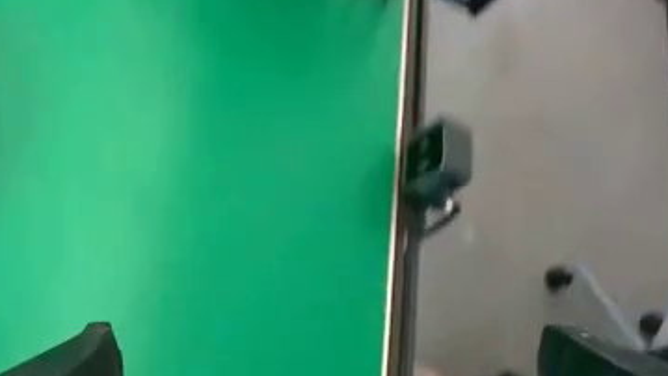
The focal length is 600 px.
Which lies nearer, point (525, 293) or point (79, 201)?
point (79, 201)

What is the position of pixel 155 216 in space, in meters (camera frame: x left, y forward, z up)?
(0.110, 0.362, -0.018)

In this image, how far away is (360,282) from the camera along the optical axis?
418 millimetres

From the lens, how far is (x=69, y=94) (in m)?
0.366

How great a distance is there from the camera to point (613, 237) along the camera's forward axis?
229.5 centimetres

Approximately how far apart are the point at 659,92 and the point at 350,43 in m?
2.750

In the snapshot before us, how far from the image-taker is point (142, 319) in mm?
335

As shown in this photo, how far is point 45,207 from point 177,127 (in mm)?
102

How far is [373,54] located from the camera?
20.35 inches

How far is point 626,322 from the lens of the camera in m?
1.916

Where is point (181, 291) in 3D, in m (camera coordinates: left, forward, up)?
(0.092, 0.353, -0.062)

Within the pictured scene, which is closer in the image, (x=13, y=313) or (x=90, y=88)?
(x=13, y=313)

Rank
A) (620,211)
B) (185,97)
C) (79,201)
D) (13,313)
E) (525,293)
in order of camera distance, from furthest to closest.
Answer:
(620,211) → (525,293) → (185,97) → (79,201) → (13,313)

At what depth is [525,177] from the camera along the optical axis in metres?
2.172

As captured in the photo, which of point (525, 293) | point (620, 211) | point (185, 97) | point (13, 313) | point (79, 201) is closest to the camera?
point (13, 313)

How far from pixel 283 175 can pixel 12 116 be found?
0.577ft

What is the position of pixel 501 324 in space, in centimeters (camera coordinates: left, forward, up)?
(-51.4, 188.1, -42.5)

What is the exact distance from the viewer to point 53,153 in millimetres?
346

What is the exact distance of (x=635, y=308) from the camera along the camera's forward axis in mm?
2212

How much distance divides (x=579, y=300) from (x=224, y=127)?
1.852m

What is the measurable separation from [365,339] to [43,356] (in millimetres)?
334

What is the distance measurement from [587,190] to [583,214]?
0.367 feet
